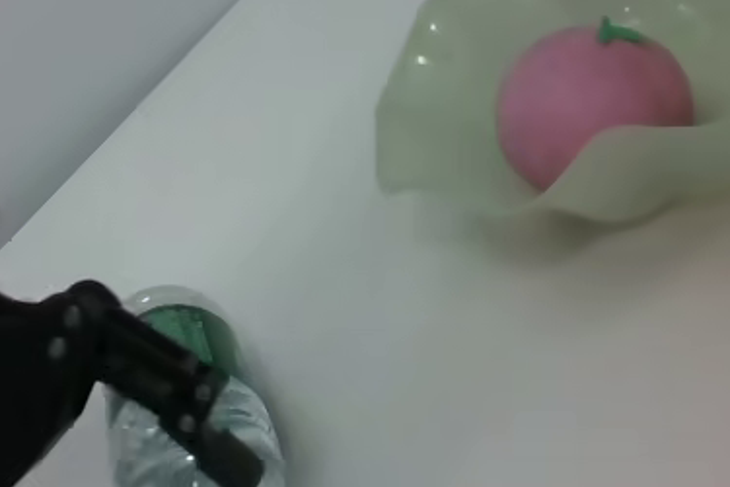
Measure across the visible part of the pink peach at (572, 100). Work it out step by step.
Real size ~ 6.3 cm
Opposite edges: (499, 134), (671, 56)
Size in pixels = sqrt((671 - 499)**2 + (134 - 56)**2) = 189 px
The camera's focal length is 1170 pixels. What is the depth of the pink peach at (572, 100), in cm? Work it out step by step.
Depth = focal length * real size / size in pixels = 1170 * 6.3 / 189 = 39.0 cm
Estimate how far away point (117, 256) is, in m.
0.695
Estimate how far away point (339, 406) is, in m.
0.445
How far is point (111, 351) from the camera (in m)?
0.322
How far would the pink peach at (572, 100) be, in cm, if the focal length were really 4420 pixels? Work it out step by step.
Depth = focal length * real size / size in pixels = 4420 * 6.3 / 189 = 147.3 cm
